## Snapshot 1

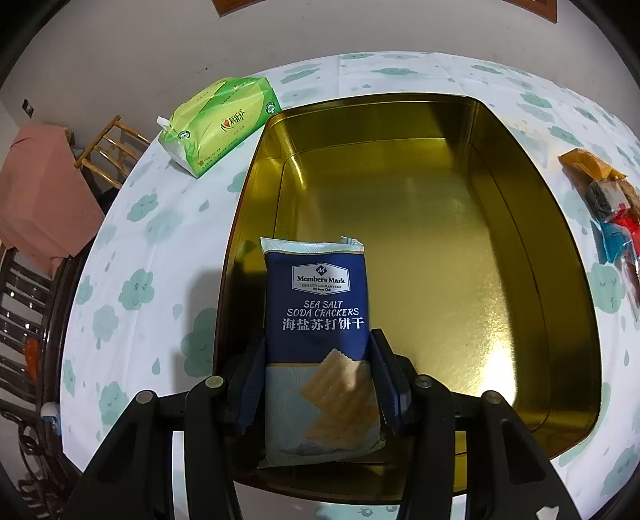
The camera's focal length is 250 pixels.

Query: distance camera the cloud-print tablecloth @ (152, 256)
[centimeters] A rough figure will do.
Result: About 20 cm.
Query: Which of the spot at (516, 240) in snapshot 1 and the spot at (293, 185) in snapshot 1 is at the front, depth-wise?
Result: I'd say the spot at (516, 240) in snapshot 1.
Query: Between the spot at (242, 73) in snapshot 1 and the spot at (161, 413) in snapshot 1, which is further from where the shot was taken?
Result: The spot at (242, 73) in snapshot 1 sits farther back.
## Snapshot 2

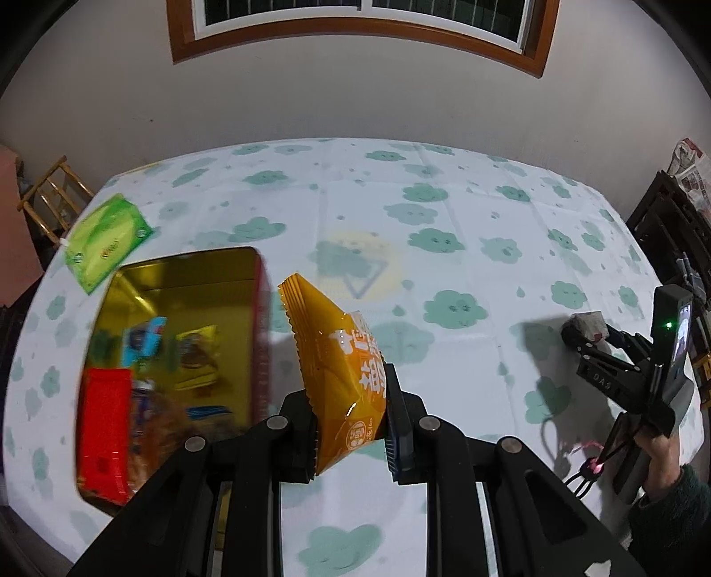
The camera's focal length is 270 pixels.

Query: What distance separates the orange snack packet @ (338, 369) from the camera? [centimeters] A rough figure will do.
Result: 8 cm, roughly.
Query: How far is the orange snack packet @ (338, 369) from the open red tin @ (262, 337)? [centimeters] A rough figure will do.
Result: roughly 14 cm
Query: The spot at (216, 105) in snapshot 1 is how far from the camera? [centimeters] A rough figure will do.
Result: It's roughly 21 cm from the lens.
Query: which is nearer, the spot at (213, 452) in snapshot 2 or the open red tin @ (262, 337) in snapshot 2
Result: The spot at (213, 452) in snapshot 2 is closest.
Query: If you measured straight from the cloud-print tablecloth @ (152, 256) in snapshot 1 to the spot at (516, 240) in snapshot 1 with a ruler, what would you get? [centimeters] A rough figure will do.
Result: roughly 31 cm
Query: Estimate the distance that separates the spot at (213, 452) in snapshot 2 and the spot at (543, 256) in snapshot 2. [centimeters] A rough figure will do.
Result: It's about 40 cm.
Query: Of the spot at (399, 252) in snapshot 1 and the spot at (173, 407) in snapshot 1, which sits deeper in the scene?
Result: The spot at (399, 252) in snapshot 1 is further.
